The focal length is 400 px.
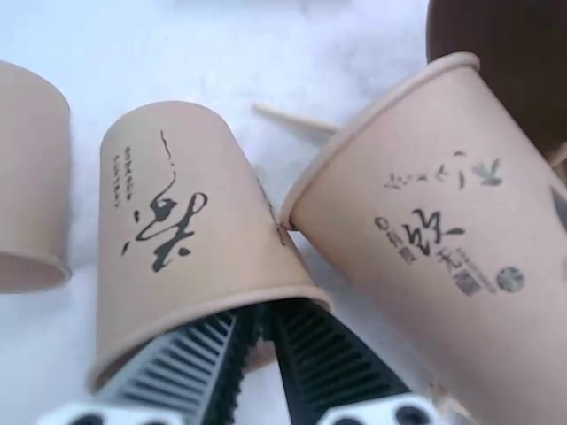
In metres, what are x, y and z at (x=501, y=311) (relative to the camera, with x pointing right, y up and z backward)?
(0.048, -0.022, -0.085)

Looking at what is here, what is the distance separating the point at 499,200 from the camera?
8.3 centimetres

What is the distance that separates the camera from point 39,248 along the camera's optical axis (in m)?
0.14

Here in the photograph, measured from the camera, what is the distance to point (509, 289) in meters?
0.08

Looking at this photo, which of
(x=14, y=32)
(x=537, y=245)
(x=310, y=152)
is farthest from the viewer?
(x=14, y=32)

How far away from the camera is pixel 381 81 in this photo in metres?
0.16

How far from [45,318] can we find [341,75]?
6.37 inches

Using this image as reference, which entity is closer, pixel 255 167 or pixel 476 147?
pixel 476 147

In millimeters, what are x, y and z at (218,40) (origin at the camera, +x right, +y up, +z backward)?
(-26, 76, -183)

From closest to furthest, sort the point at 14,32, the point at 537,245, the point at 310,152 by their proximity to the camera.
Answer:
the point at 537,245 → the point at 310,152 → the point at 14,32

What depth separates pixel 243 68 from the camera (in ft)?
0.58

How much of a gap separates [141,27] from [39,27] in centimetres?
5.8

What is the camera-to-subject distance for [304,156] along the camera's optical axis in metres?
0.16

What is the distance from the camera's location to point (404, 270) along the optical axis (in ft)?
0.31

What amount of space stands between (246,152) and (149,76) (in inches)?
2.42

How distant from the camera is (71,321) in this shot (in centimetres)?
17.0

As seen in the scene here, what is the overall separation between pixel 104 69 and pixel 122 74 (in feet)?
0.04

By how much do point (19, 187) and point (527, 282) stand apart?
159mm

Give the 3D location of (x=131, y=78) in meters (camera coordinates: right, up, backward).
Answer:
(-0.067, 0.060, -0.188)

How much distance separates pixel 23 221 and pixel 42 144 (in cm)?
3.6

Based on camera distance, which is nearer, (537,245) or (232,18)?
(537,245)

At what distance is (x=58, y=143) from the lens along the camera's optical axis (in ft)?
0.55

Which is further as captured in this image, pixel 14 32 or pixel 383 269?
pixel 14 32
